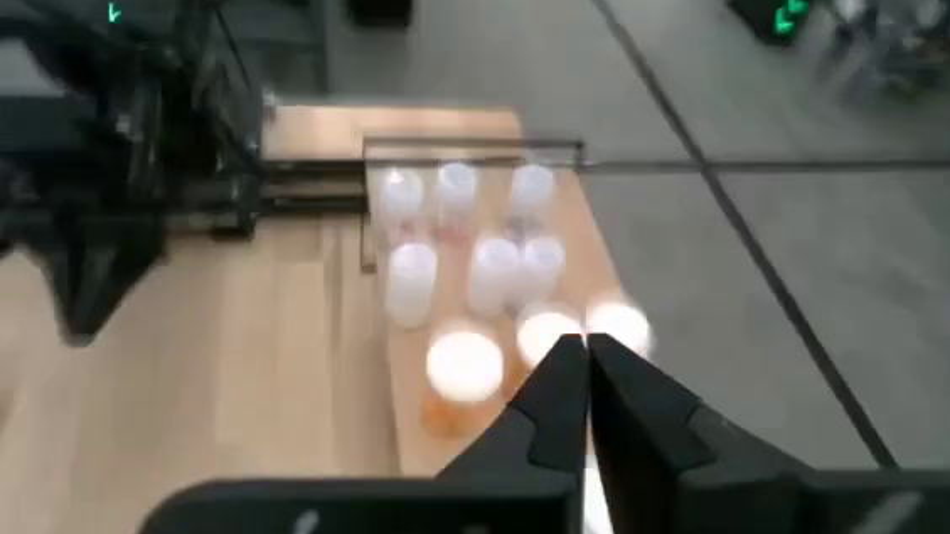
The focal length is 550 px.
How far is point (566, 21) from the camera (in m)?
2.482
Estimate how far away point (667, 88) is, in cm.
233.4
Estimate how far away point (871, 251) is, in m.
2.017
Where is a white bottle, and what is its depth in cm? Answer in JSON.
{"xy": [413, 258], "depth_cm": 37.5}
